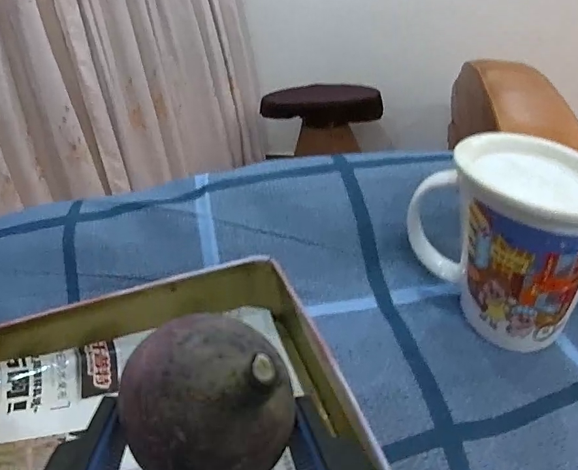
What is the distance between the camera and the lidded mug seen at [529, 251]?
Close to 0.164m.
How far apart are the lidded mug seen at [529, 251] and the spot at pixel [450, 446] in real space, point to point?
Estimated: 0.094m.
Identify whichever of the spot at pixel [507, 167] and the spot at pixel [450, 446] lies farther from the camera.
Probably the spot at pixel [507, 167].
Of the spot at pixel [535, 305] and the spot at pixel [346, 429], which is a longer way from the camera?
The spot at pixel [535, 305] is more distant.
Distance, the spot at pixel [442, 332] to the spot at pixel [2, 79]?
Roughly 1.338m in a straight line.
depth of the spot at pixel [255, 296]
It's roughly 0.227m from the lens.
